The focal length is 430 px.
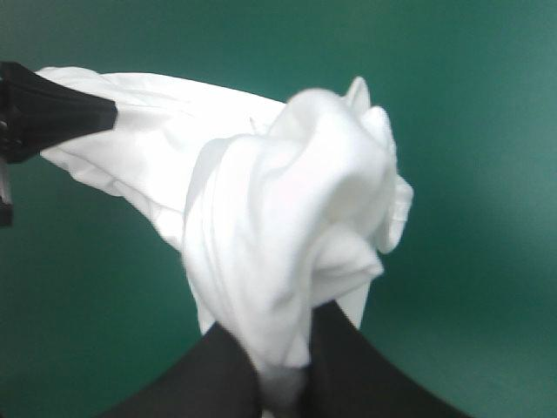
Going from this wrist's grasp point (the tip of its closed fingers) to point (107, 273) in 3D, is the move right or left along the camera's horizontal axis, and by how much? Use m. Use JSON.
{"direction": "left", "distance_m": 0.174}

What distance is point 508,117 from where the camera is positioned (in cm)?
24.9

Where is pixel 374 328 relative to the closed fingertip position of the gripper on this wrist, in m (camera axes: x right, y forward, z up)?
(0.061, 0.153, -0.057)

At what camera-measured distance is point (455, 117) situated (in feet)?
0.871

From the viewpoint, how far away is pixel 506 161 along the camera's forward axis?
24.7 centimetres

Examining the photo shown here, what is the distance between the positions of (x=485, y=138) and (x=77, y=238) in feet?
1.367

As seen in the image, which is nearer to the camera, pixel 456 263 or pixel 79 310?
pixel 456 263

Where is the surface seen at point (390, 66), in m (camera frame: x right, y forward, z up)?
(0.077, 0.294, 0.083)

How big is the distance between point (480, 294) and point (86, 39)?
19.78 inches

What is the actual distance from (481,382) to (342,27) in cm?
24.9

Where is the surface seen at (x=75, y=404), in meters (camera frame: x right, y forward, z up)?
(-0.205, 0.441, -0.219)

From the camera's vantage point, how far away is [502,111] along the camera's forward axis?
25.1cm

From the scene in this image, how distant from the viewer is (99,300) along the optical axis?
44.0 centimetres

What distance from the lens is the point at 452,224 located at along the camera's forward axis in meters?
0.258

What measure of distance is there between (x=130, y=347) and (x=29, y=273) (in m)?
0.211

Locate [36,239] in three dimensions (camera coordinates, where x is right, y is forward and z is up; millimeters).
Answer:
(-293, 528, -61)

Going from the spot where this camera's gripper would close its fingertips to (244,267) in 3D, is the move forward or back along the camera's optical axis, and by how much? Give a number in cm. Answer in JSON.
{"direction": "back", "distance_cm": 4.2}

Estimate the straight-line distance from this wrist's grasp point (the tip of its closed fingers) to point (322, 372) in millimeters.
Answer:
49

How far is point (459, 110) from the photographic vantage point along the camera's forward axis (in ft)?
0.869

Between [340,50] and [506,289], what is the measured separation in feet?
0.636

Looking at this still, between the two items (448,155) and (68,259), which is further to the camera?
(68,259)

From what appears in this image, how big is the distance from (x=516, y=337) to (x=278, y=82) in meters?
0.238

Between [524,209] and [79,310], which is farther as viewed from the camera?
[79,310]

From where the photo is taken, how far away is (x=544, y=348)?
8.83 inches

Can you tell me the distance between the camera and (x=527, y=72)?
9.69 inches
